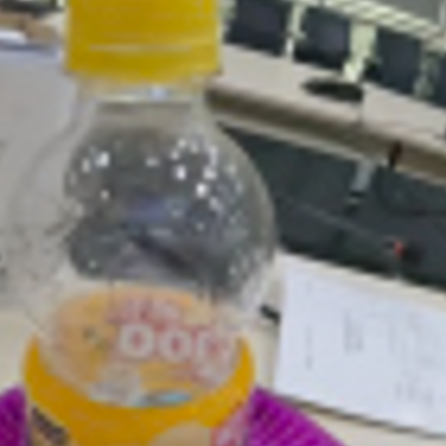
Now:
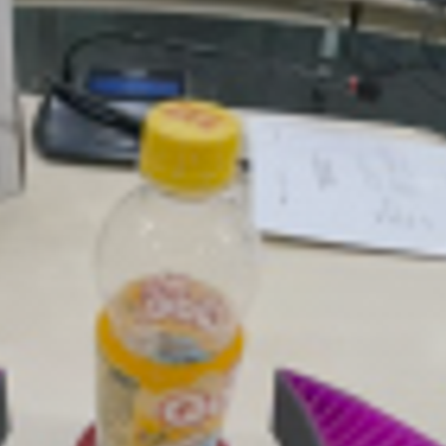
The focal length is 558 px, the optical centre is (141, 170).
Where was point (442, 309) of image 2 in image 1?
out of view
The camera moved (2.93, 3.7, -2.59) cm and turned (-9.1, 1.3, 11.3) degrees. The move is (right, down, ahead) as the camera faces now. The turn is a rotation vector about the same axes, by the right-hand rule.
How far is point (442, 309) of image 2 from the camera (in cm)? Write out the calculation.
In image 1: out of view, so can't triangulate
Depth by eye ≈ 40.0 cm
